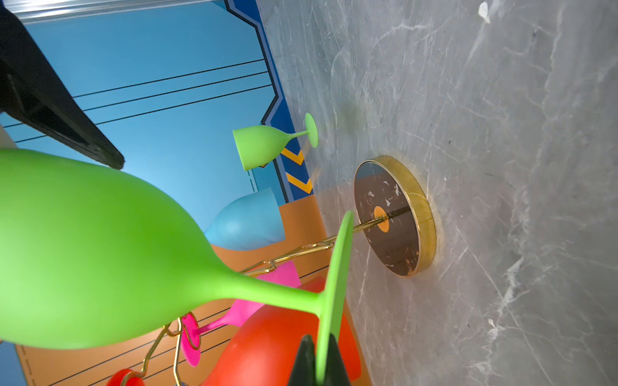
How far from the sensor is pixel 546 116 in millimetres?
159

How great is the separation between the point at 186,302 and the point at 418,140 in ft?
0.82

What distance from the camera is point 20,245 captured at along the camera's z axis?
91 millimetres

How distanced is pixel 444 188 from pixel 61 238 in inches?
10.81

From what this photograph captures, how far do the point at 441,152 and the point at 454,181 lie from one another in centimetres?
2.8

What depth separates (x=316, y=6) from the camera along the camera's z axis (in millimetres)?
409

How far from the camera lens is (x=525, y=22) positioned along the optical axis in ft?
0.51

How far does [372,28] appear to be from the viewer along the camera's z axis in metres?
0.29

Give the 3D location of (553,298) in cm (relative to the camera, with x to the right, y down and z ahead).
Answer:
(17.8, 7.2, 18.4)

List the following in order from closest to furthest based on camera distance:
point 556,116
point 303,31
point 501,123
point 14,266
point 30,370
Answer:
point 14,266 → point 556,116 → point 501,123 → point 303,31 → point 30,370

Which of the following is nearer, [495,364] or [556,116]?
[556,116]

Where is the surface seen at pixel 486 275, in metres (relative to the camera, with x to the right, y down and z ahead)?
(0.164, 0.072, 0.237)

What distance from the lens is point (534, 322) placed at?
204mm

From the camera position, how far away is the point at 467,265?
0.840 feet

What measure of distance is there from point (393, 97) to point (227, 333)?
680mm

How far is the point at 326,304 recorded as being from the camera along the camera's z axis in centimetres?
8.7

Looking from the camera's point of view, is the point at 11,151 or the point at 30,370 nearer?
the point at 11,151

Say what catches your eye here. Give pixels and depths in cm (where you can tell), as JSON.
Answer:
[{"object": "green glass", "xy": [72, 244]}, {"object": "rack", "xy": [426, 212], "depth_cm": 28.4}]
